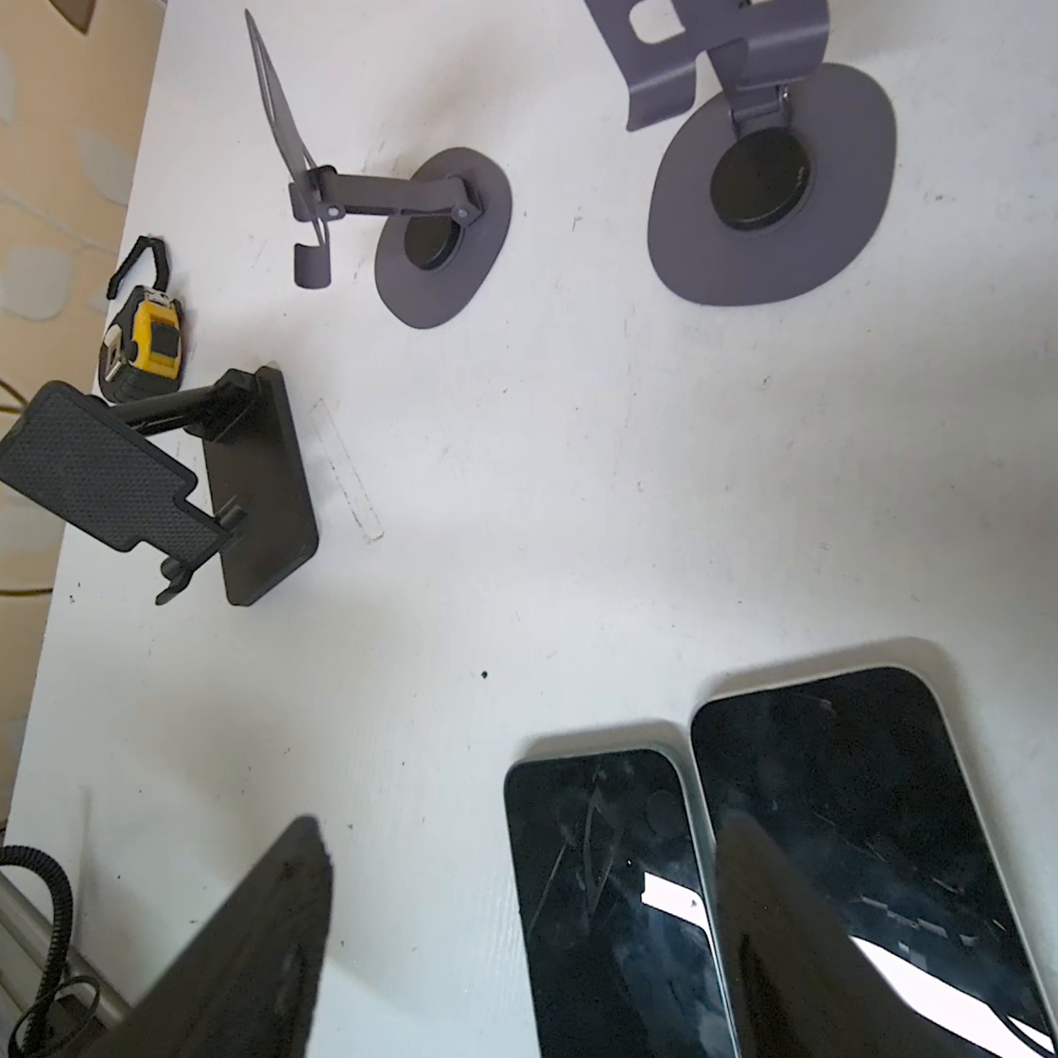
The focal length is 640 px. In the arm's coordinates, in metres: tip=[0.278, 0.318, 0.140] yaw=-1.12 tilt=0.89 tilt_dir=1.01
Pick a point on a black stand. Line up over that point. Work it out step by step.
Black stand: pixel (75, 454)
Spot straight below the gripper: (738, 753)
Offset right in the image ≈ -0.250 m
Offset up in the image ≈ 0.109 m
Image right, in the arm's axes = (cos(yaw), sin(yaw)) = (cos(-1.12), sin(-1.12)) = (0.436, -0.900)
Image up, in the arm's axes = (-sin(yaw), cos(yaw)) = (0.900, 0.436)
Move = offset right × image right + offset up × image up = -0.250 × (0.436, -0.900) + 0.109 × (0.900, 0.436) = (-0.011, 0.273) m
New position = tip + move = (0.278, 0.318) + (-0.011, 0.273) = (0.267, 0.591) m
Distance to move = √((-0.011)² + 0.273²) = 0.273 m
Lined up before the move (within 0.02 m)? 0.273 ≥ 0.02, so no
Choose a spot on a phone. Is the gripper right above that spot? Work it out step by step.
Phone: pixel (629, 1006)
Spot straight below the gripper: (738, 753)
Offset right in the image ≈ -0.041 m
Offset up in the image ≈ -0.073 m
Image right, in the arm's axes = (cos(yaw), sin(yaw)) = (cos(-1.12), sin(-1.12)) = (0.436, -0.900)
Image up, in the arm's axes = (-sin(yaw), cos(yaw)) = (0.900, 0.436)
Move = offset right × image right + offset up × image up = -0.041 × (0.436, -0.900) + (-0.073) × (0.900, 0.436) = (-0.084, 0.005) m
New position = tip + move = (0.278, 0.318) + (-0.084, 0.005) = (0.194, 0.323) m
Distance to move = √((-0.084)² + 0.005²) = 0.084 m
Lined up (within 0.02 m)? 0.084 ≥ 0.02, so no
